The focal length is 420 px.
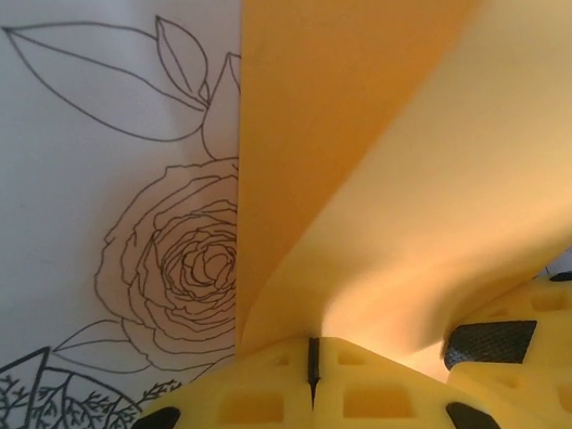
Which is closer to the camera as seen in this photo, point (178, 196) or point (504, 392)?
point (178, 196)

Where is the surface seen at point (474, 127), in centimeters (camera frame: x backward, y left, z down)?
(-8.8, -4.0, -1.9)

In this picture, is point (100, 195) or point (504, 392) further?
point (504, 392)

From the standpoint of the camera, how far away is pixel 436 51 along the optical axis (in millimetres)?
76

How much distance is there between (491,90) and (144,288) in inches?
3.08

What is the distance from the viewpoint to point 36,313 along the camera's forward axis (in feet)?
0.211

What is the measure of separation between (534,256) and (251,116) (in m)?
0.104

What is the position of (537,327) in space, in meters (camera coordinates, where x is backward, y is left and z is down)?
(-0.108, -0.066, 0.030)

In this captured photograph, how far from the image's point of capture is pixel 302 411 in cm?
6.2

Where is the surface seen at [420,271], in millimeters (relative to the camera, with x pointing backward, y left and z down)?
(-99, -32, 13)

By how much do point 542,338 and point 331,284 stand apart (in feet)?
0.195

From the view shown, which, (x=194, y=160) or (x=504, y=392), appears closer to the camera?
(x=194, y=160)

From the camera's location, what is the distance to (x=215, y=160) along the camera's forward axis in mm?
68

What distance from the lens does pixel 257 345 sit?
0.285 feet

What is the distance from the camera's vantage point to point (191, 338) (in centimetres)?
7.9

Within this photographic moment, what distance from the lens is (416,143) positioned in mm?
82

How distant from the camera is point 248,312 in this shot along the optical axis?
8.3 centimetres

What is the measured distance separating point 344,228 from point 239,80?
0.035m

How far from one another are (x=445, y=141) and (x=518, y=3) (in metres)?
0.030

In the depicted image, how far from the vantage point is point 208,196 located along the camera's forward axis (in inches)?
2.76
